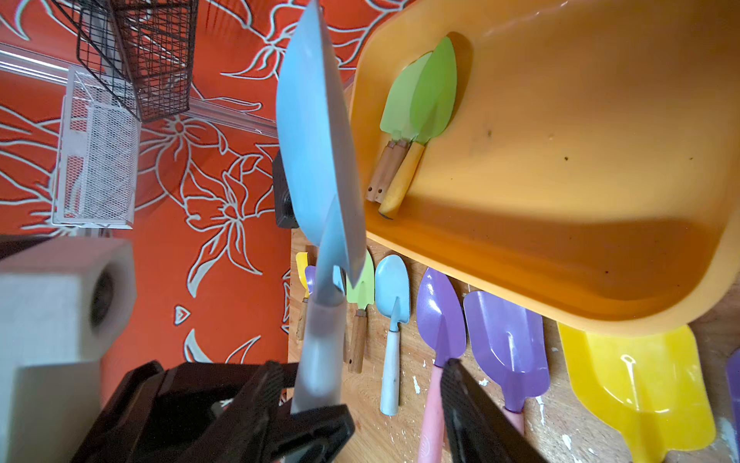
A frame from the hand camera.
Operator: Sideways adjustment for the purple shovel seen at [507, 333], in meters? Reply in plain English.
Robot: Relative to the jaws, the side-to-side position of the purple shovel seen at [507, 333] is 0.136 meters to the right.
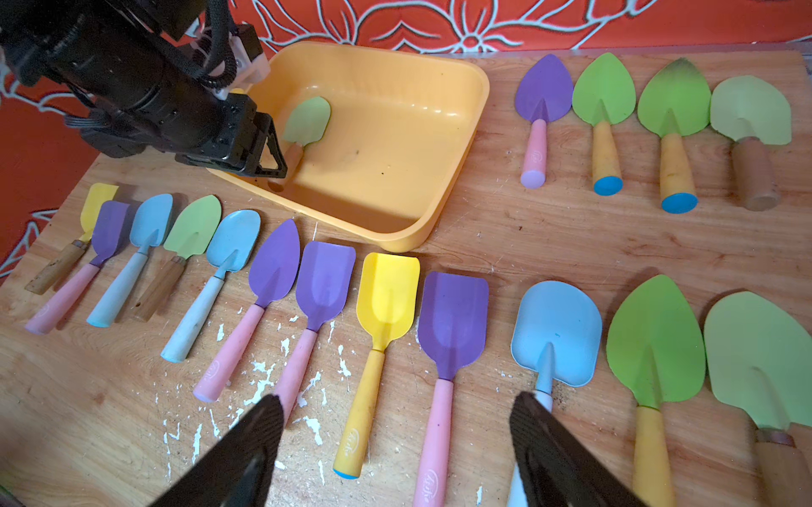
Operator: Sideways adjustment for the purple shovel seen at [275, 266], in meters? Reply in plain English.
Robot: Relative to the jaws, the side-to-side position of the purple shovel seen at [275, 266] is 0.166 meters to the left.
